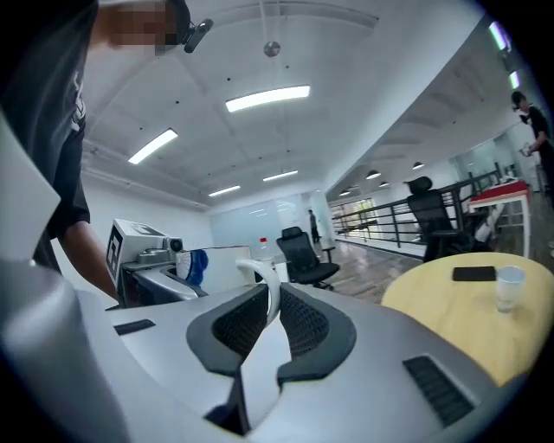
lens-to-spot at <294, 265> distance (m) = 1.75
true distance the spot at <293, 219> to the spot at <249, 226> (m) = 1.89
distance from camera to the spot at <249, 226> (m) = 5.61
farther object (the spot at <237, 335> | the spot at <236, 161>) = spot at <236, 161>
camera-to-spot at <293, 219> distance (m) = 5.47
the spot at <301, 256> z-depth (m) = 1.83
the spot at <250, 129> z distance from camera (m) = 3.16
